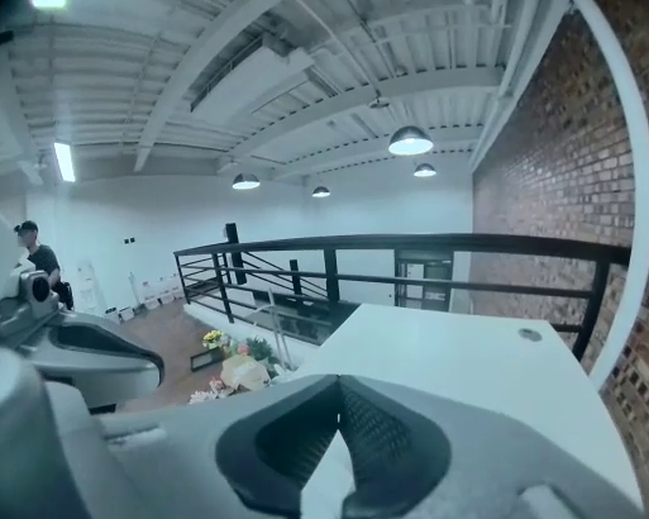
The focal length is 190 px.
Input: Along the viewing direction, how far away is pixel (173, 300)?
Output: 343cm
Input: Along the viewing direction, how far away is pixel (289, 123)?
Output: 291cm
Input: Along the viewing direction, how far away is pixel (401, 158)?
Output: 541cm
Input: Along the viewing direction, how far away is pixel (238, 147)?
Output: 368cm
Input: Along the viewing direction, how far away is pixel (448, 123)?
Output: 307cm
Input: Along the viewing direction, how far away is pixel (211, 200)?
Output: 431cm
